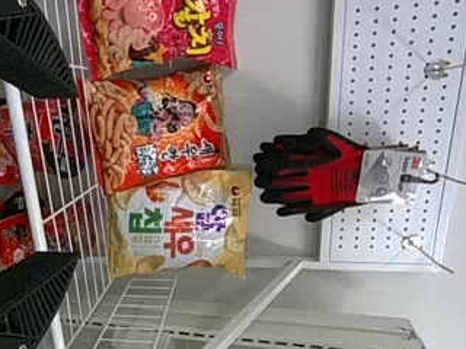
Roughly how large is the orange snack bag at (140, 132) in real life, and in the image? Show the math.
Physical span ≈ 19.8 cm
Edges: (94, 139), (222, 121)
Apparent span = √((222 − 94)² + (139 − 121)²) = 129 px
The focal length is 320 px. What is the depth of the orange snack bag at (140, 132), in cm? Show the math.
Depth = focal length × physical span / apparent span = 320 × 19.8 / 129 = 49.1 cm
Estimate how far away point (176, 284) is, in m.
0.629
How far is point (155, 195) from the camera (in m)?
0.494
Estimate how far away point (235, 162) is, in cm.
54.9
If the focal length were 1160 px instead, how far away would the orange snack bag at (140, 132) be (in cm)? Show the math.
Depth = focal length × physical span / apparent span = 1160 × 19.8 / 129 = 178.0 cm
